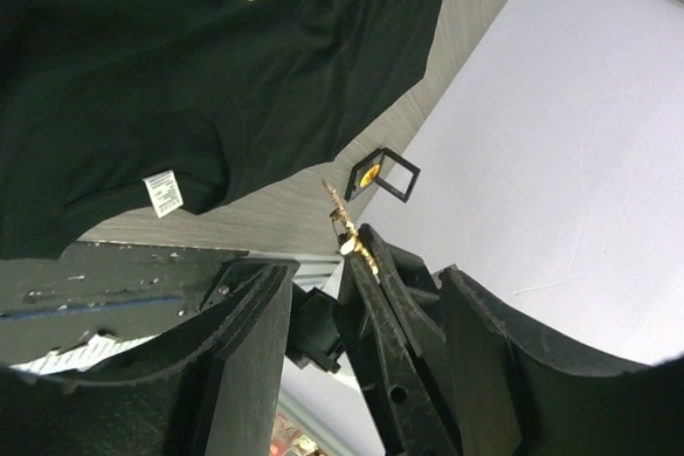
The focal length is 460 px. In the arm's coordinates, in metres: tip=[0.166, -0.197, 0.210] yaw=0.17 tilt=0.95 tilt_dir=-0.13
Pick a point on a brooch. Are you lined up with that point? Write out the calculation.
Brooch: at (349, 234)
Where the gripper would land, going straight down: (11, 23)
Offset right in the picture ≈ 0.019 m
Offset up in the picture ≈ -0.032 m
Picture right, in the arm's axes = (cos(yaw), sin(yaw)) = (cos(0.17), sin(0.17)) = (0.986, 0.169)
Picture up, in the arm's axes = (-sin(yaw), cos(yaw)) = (-0.169, 0.986)
Move = offset right * picture right + offset up * picture up = 0.019 * (0.986, 0.169) + (-0.032) * (-0.169, 0.986) = (0.024, -0.028) m
Goal = tip + move = (0.166, -0.197) + (0.024, -0.028) = (0.190, -0.225) m
Distance to move = sqrt(0.024^2 + (-0.028)^2) = 0.037 m
Lined up (within 0.02 m)? 0.037 >= 0.02, so no
